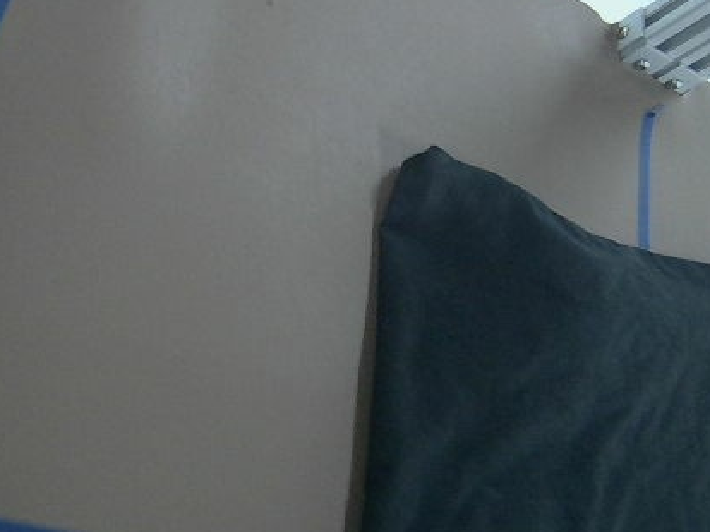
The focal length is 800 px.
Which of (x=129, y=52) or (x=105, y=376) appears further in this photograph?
(x=129, y=52)

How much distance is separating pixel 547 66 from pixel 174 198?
27.9cm

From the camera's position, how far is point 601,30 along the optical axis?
559mm

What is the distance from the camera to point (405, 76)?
45.3 centimetres

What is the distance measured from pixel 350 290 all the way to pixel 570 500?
0.530ft

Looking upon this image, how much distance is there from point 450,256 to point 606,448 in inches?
5.46

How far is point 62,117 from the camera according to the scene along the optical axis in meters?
0.341

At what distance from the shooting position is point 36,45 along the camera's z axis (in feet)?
1.132

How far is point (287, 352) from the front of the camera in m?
0.364

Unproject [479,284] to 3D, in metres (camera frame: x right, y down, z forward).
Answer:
(0.066, 0.010, 0.430)

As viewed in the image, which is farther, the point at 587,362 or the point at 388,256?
the point at 587,362

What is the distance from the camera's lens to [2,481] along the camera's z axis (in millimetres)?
289

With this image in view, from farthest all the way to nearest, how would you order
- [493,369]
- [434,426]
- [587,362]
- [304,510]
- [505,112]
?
[505,112] > [587,362] > [493,369] > [434,426] > [304,510]

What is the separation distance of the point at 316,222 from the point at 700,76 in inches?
12.90

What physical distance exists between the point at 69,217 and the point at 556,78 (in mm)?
330

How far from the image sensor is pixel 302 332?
0.371 m

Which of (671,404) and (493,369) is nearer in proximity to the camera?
(493,369)

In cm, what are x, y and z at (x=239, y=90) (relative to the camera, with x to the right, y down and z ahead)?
(-5.7, -8.7, 39.3)

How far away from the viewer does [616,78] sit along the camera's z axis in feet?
1.812

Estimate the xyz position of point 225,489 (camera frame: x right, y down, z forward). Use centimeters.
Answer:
(-5.4, 9.3, 33.1)

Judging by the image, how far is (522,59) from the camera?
509 millimetres

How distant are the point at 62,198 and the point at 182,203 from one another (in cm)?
5.3

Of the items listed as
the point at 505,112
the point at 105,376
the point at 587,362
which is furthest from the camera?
the point at 505,112
